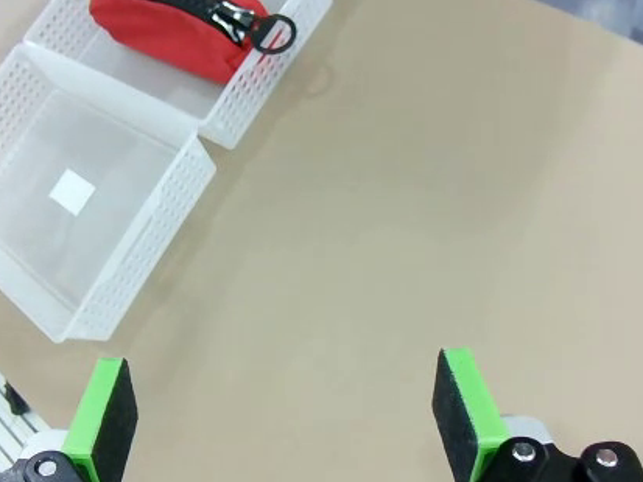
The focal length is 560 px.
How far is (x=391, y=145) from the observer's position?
0.487m

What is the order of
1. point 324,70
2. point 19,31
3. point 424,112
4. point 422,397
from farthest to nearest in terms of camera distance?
point 19,31 → point 324,70 → point 424,112 → point 422,397

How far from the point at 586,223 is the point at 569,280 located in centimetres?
5.0

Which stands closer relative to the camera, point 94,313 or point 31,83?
point 94,313

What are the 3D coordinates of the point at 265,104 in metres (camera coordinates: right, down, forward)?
(-0.053, -0.130, 0.529)

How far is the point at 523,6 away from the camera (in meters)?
0.498

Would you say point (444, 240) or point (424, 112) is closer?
point (444, 240)

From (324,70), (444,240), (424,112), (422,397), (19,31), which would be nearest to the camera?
(422,397)

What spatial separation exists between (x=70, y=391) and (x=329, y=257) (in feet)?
0.895

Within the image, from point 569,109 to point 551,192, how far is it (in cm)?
8.1

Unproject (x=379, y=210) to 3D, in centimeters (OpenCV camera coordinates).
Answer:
(4.8, -2.5, 47.2)

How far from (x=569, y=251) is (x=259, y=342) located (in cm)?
26.2

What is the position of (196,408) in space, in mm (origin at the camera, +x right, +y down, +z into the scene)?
(-103, 142, 455)

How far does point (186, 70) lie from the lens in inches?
22.13

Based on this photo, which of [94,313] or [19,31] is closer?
[94,313]

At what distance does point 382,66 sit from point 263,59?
0.374 feet

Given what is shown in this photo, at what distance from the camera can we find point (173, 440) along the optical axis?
45.0 cm

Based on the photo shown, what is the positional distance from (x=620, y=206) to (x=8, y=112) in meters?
0.633

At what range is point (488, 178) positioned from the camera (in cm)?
45.8

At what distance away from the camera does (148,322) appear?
489 millimetres

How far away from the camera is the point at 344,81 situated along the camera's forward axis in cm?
51.7

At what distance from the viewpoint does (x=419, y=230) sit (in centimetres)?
45.9

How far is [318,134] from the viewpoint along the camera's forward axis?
0.506 m
